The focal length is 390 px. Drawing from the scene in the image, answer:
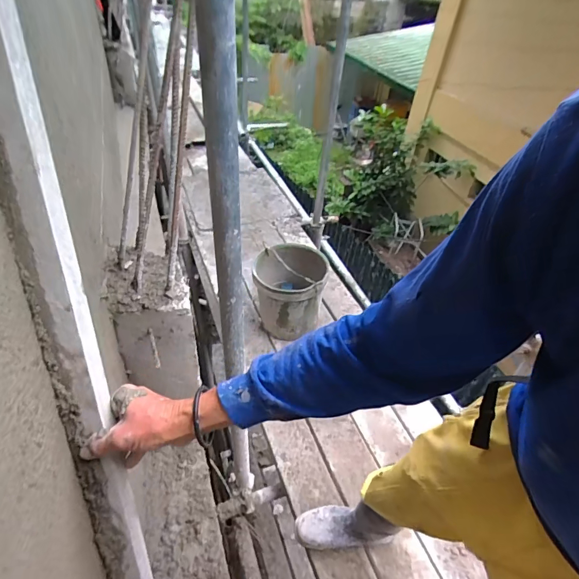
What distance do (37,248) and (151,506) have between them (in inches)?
41.09

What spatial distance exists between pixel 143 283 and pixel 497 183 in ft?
3.304

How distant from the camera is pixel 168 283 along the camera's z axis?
1097 millimetres

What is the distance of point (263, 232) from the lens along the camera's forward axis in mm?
2466

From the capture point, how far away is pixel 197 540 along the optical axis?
3.716 feet

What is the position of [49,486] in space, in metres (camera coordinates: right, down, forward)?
(-0.246, 0.202, 0.398)

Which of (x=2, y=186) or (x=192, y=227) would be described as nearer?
(x=2, y=186)

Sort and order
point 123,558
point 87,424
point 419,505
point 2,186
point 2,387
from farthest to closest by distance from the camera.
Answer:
point 419,505
point 123,558
point 87,424
point 2,186
point 2,387

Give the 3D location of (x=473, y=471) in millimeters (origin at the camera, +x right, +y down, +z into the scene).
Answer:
(276, 273, 580)

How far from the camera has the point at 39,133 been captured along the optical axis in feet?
1.217

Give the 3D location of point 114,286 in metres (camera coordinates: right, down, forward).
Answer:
(-0.476, -0.008, 1.054)

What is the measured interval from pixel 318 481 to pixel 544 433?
1159mm

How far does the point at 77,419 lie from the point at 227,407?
7.31 inches

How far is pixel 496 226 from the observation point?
24.5cm

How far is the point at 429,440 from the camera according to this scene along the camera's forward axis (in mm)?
698

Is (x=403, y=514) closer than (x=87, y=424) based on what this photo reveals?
No

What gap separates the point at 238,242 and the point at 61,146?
462mm

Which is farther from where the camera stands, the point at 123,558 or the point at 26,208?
the point at 123,558

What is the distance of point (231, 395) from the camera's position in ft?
1.480

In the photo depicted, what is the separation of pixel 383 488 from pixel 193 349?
0.707m

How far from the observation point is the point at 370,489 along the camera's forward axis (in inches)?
32.08

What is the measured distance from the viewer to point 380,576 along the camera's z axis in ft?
3.686

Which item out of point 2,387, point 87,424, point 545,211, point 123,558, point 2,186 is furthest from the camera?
point 123,558
